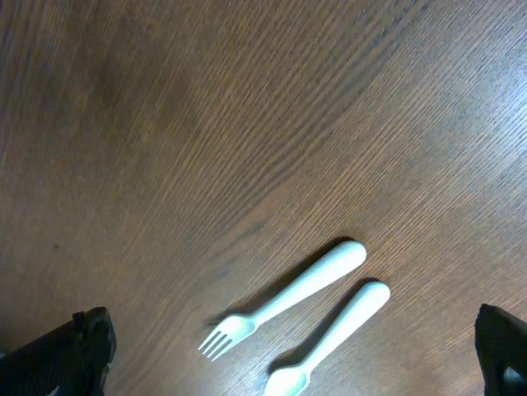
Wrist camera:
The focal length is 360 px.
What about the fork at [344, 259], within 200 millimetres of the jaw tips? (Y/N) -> Y
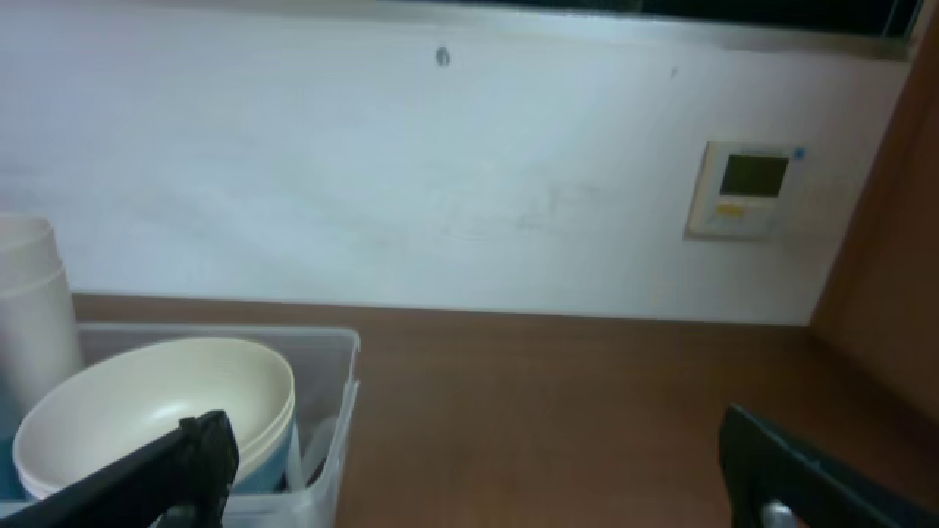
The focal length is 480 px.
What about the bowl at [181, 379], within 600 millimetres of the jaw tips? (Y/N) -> Y
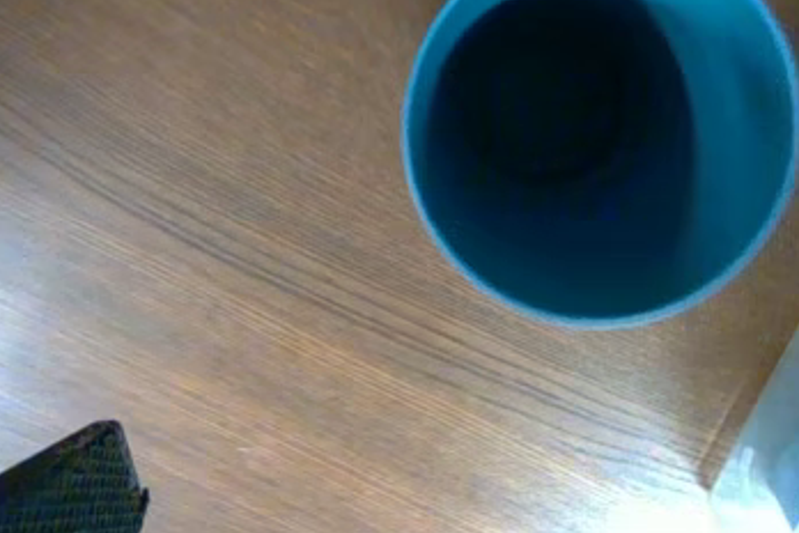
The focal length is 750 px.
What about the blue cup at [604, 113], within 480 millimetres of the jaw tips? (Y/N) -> Y
